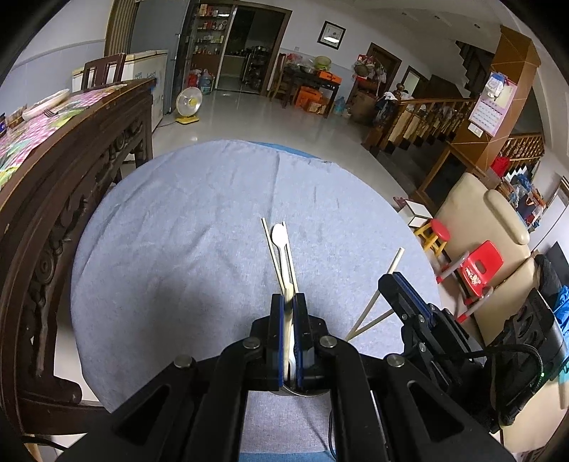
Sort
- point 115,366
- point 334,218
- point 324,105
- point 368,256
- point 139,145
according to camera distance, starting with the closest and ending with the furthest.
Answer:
point 115,366, point 368,256, point 334,218, point 139,145, point 324,105

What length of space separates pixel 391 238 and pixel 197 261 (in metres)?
0.49

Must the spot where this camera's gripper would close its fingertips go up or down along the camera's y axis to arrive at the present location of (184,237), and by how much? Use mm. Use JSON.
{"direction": "up", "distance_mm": 48}

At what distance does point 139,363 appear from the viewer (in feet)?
0.72

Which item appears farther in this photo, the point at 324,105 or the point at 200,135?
the point at 324,105

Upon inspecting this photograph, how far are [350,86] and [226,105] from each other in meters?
2.90

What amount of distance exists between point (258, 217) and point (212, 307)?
8.74 inches

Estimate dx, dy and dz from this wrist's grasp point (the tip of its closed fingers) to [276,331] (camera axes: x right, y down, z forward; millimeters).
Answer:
(-3, 3, -41)

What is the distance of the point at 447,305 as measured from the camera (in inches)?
48.86

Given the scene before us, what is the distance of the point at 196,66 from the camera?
276.4 cm

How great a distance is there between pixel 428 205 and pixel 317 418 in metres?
2.36

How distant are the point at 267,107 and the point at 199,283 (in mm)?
3628

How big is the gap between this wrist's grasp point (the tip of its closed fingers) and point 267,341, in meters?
0.05

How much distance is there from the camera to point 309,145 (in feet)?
7.88

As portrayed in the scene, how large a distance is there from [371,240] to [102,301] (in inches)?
23.14

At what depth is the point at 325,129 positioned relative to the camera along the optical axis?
10.050ft

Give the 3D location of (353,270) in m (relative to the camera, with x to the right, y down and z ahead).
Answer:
(0.147, 0.055, 0.441)

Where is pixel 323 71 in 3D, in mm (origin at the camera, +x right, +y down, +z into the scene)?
(716, -3095, 2952)

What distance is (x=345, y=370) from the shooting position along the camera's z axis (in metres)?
0.06

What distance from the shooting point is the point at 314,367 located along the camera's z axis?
0.07 metres

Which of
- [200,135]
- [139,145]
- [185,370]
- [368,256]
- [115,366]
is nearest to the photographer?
[185,370]

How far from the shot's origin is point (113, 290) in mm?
269

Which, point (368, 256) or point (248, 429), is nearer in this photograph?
point (248, 429)

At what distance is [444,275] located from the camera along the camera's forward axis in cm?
128.2

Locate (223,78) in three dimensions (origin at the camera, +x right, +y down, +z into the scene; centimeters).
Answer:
(-136.4, -372.5, 373.3)

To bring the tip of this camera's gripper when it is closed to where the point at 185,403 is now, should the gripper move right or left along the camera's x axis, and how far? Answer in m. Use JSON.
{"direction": "left", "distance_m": 0.032}

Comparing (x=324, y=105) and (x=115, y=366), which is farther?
(x=324, y=105)
